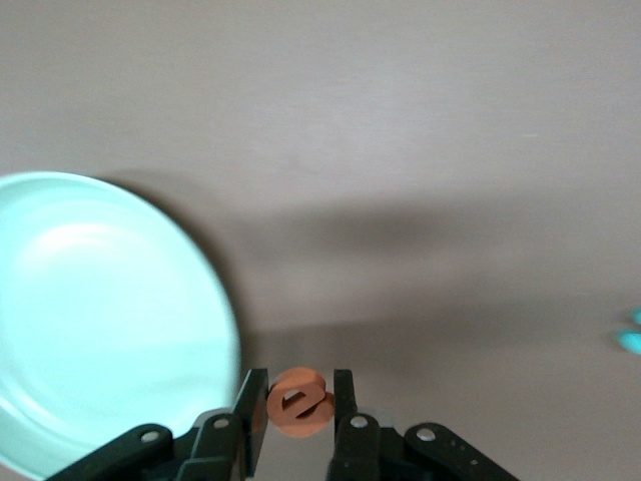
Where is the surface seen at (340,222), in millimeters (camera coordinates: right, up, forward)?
(9, 12, 221)

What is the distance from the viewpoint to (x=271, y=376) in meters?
0.24

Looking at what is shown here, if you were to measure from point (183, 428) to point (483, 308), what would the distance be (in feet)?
0.65

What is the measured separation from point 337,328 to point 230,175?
0.11 meters

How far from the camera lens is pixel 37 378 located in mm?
252

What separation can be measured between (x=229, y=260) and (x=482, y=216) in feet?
0.48

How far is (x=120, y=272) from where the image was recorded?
0.767ft

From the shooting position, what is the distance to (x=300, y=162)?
0.22 metres

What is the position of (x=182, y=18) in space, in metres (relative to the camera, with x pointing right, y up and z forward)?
(-0.077, 0.123, 0.210)

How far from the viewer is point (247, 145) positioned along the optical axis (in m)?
0.22

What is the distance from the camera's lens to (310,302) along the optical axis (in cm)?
23.1

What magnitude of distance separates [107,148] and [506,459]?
0.999 feet

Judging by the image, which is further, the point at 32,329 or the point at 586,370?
the point at 32,329

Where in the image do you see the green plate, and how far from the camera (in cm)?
(101,321), 24.1 cm

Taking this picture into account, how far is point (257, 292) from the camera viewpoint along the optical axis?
9.16 inches

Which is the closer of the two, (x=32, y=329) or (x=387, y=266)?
(x=387, y=266)

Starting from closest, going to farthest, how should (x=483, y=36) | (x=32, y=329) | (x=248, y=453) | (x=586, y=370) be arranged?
(x=248, y=453)
(x=483, y=36)
(x=586, y=370)
(x=32, y=329)

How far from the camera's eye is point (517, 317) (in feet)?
0.72
